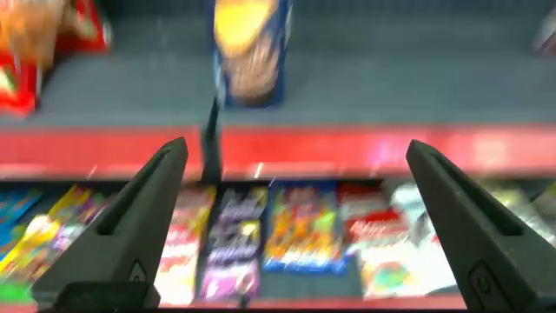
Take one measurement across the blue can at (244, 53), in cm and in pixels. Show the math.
True size ≈ 5.7 cm
Edges: (214, 53), (284, 53)
Apparent size = 284 − 214 = 70 px
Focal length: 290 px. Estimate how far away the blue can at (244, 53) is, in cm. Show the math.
Distance from the camera = focal length × true size / apparent size = 290 × 5.7 / 70 = 23.6 cm
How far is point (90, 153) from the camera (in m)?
0.256
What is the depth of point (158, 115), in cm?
25.8
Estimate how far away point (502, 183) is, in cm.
72.6
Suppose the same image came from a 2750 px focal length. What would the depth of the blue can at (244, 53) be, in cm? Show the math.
Distance from the camera = focal length × true size / apparent size = 2750 × 5.7 / 70 = 223.9 cm
